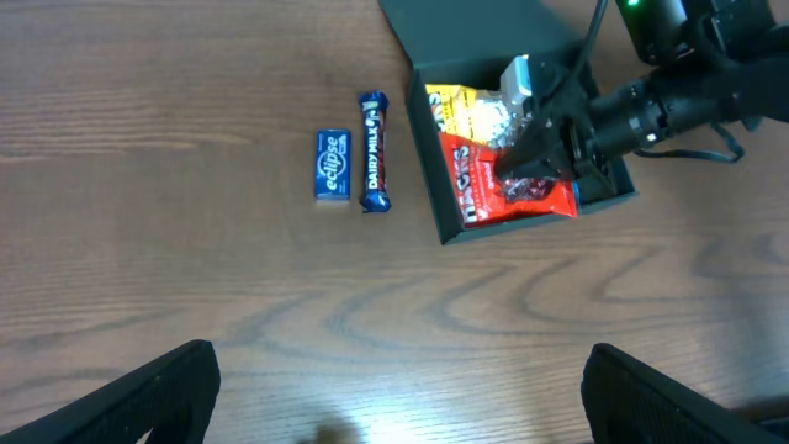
The sideways direction that takes the gripper toward the bar is left.
The position of the box at (434, 173), relative to the mints at (332, 165) in the camera's left/right, up/down and forward/back directions, is 11.3 cm right, 0.9 cm down and 0.5 cm back.
